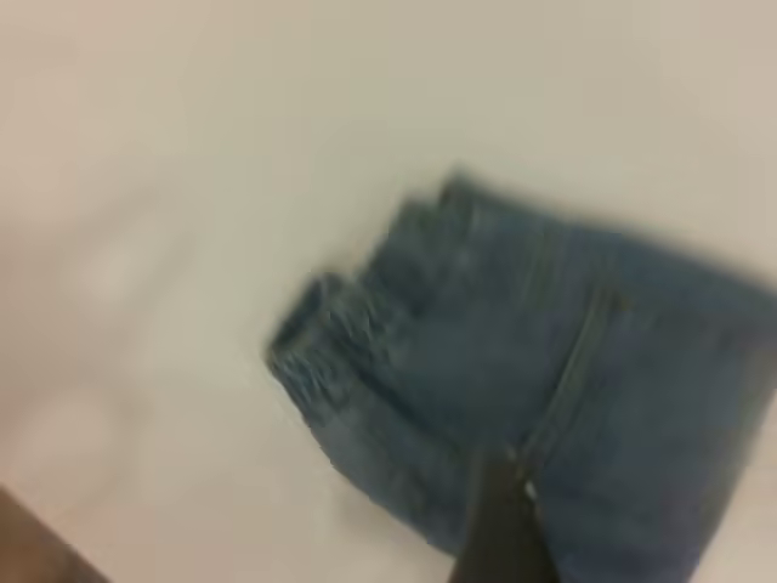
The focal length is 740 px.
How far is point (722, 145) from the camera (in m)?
0.472
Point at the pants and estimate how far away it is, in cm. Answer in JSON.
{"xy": [548, 364], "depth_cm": 45.3}
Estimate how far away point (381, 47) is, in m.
0.474
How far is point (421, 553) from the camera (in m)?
0.449
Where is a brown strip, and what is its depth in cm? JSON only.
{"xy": [30, 548], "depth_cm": 44.7}
